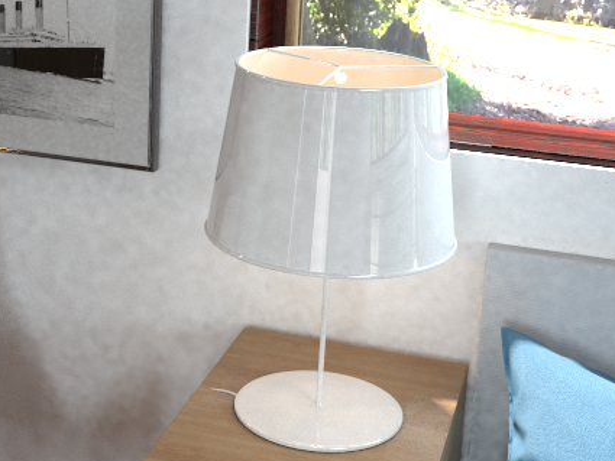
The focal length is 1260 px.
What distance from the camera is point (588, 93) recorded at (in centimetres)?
235

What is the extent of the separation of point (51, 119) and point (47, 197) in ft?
0.58

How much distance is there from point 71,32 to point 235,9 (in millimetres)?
323

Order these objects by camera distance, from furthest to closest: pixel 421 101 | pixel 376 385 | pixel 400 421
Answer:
pixel 376 385 > pixel 400 421 > pixel 421 101

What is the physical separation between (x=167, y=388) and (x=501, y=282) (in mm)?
720

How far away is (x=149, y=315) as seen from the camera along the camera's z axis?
2.54 metres

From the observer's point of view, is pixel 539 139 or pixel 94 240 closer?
pixel 539 139

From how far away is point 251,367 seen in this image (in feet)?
7.54

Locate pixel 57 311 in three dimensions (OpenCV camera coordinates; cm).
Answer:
(-51, 16, 259)

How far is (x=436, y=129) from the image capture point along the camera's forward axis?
191 cm

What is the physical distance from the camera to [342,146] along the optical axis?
184 cm

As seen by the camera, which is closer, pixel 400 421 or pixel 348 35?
pixel 400 421

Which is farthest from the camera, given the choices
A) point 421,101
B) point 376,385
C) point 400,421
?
point 376,385

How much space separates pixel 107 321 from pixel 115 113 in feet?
1.45

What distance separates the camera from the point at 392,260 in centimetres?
189

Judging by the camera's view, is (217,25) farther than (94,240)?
No

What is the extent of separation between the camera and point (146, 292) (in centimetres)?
253

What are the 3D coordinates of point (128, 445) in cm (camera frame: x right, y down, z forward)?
(-37, 44, 265)

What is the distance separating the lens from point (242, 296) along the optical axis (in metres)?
2.48

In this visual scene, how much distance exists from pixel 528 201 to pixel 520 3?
14.4 inches

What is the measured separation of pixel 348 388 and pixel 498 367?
306mm

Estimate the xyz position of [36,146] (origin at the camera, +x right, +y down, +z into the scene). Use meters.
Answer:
(-0.53, -0.16, 2.46)

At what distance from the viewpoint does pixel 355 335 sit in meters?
2.45
